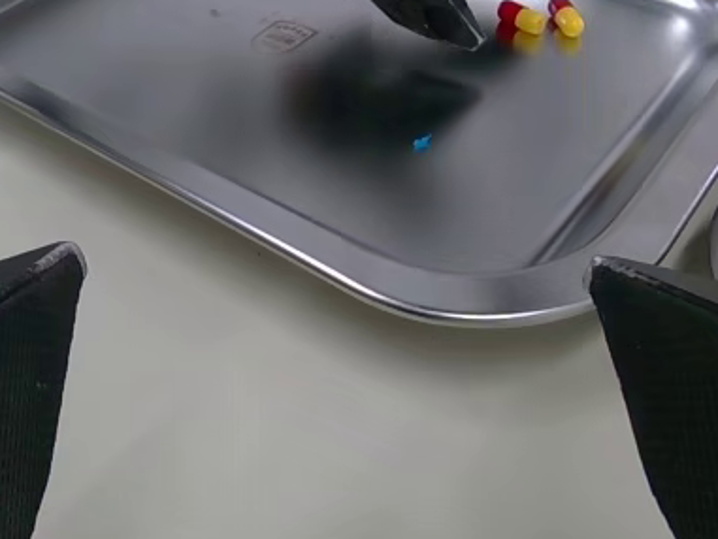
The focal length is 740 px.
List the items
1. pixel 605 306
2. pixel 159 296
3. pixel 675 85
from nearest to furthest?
pixel 605 306 → pixel 159 296 → pixel 675 85

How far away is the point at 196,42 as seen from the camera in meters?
0.277

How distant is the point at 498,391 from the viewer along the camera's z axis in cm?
16.7

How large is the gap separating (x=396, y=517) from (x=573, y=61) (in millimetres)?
170

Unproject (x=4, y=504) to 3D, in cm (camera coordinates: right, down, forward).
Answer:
(-3.5, 2.4, 7.1)

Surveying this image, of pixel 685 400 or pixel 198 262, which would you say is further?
pixel 198 262

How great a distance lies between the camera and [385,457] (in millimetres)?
160

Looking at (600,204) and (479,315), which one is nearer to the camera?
(479,315)

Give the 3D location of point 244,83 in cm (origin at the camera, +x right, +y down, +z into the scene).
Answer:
(-4.1, -6.6, 25.5)

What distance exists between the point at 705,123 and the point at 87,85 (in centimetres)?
20.2

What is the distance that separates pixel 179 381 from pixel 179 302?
25mm

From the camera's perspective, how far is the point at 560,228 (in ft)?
0.661

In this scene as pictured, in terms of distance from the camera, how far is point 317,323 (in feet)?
0.606

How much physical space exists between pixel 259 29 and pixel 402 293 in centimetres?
16.6

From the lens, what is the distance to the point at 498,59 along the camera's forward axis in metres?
0.256

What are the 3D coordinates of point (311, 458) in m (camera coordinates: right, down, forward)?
(-0.011, 0.041, 0.161)

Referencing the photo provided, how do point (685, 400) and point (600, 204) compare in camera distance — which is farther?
point (600, 204)

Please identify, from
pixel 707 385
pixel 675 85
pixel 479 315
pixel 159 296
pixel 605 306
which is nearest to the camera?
pixel 707 385

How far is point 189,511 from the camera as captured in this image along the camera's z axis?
15.4 centimetres

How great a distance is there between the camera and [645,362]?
3.68 inches

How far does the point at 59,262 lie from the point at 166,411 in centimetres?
8.8

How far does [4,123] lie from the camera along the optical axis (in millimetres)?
252
